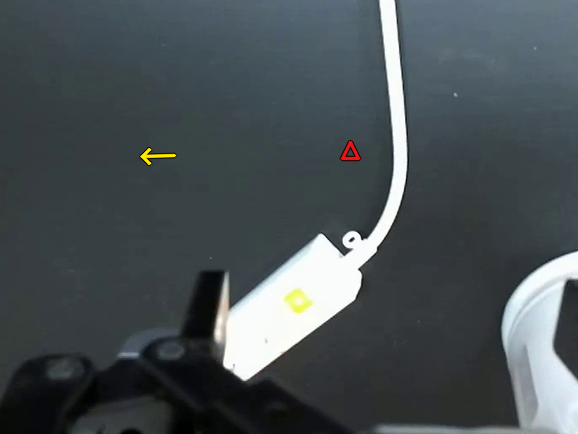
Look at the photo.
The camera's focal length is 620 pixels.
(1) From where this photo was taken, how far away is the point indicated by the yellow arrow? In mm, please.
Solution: 502
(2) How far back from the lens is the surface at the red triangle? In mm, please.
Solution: 459
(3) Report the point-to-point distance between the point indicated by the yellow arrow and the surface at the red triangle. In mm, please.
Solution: 171
